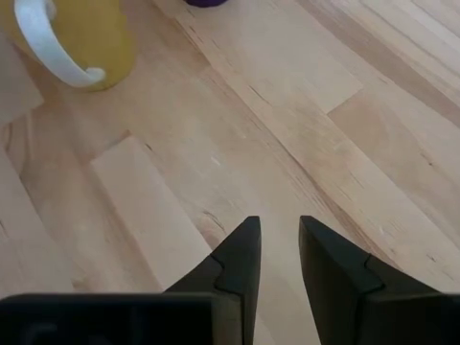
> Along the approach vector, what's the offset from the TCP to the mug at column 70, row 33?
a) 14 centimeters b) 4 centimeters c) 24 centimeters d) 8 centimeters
a
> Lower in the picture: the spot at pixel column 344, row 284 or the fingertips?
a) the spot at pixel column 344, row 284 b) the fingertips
a
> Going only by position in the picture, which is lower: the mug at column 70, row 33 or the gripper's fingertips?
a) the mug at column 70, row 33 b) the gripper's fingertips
b
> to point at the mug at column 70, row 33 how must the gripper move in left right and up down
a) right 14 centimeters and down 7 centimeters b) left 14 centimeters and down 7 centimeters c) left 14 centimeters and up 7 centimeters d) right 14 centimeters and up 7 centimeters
c
